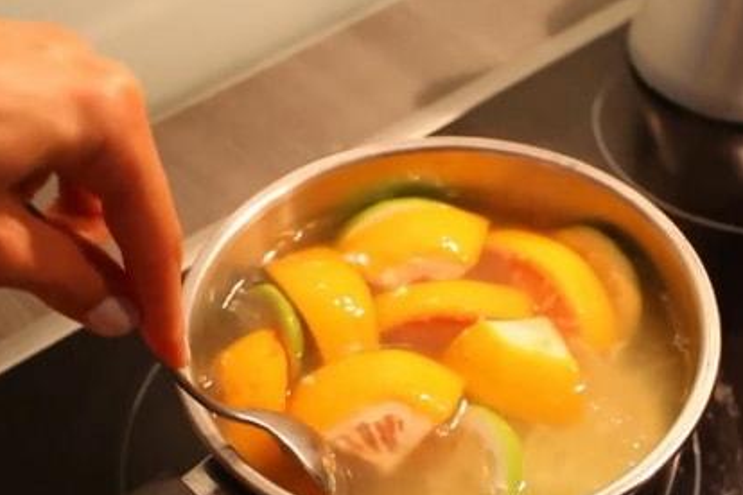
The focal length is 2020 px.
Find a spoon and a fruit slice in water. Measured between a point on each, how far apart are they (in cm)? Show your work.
Spoon: at (282, 434), depth ≈ 65.8 cm
Fruit slice in water: at (377, 404), depth ≈ 68.8 cm
Offset across the image ≈ 3.2 cm
Depth offset = 68.8 - 65.8 = 3.0 cm
Total distance = √(offset across the image² + depth offset²) = √(3.2² + 3.0²) = 4.4 cm
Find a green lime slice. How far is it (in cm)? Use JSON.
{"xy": [453, 477], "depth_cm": 68.0}
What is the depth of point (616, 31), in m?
0.946
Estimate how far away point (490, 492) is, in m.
0.671
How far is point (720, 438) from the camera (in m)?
0.751
